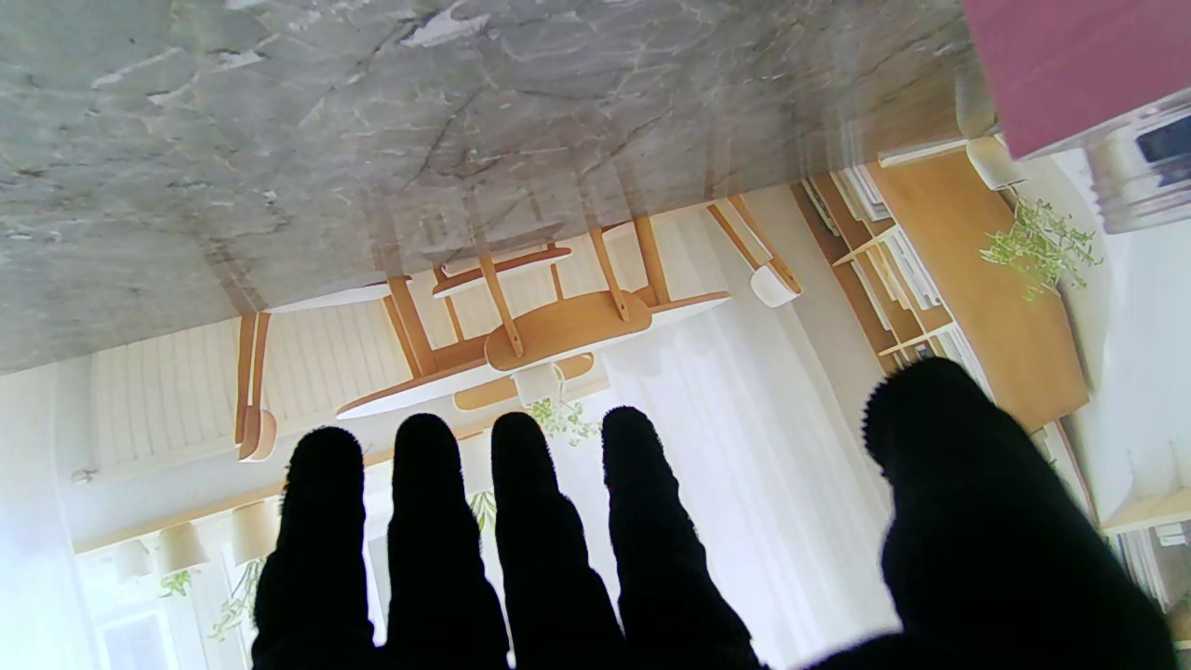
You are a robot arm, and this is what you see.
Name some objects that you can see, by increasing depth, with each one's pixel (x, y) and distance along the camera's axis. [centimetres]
white lampshade: [132, 560], 42.8 cm
green potted plant: [177, 583], 43.4 cm
white lampshade: [180, 547], 43.8 cm
green potted plant: [241, 600], 44.3 cm
white lampshade: [254, 526], 45.5 cm
green potted plant: [482, 505], 47.6 cm
white lampshade: [475, 451], 49.1 cm
green potted plant: [559, 419], 50.2 cm
white lampshade: [534, 383], 51.2 cm
wooden chair: [565, 330], 52.9 cm
wooden bookshelf: [1023, 353], 57.2 cm
green potted plant: [1041, 245], 61.3 cm
white lampshade: [993, 162], 64.6 cm

